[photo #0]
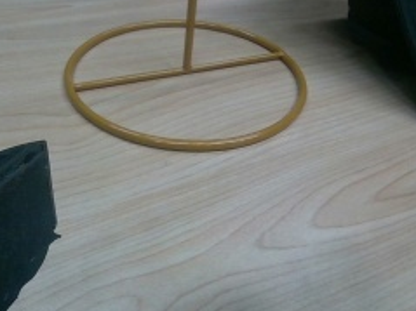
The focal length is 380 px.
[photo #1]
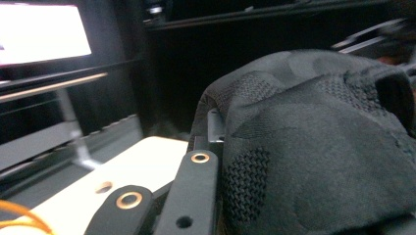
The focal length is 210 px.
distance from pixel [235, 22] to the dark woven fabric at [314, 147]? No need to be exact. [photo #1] About 106 cm.
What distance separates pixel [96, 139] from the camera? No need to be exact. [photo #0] About 20 cm.
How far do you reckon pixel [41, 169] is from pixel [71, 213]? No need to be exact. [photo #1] About 178 cm.
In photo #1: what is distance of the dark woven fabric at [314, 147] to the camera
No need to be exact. About 6 cm.
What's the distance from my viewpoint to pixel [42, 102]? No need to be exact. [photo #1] About 179 cm.
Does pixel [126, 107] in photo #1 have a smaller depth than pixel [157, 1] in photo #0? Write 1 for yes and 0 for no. 0
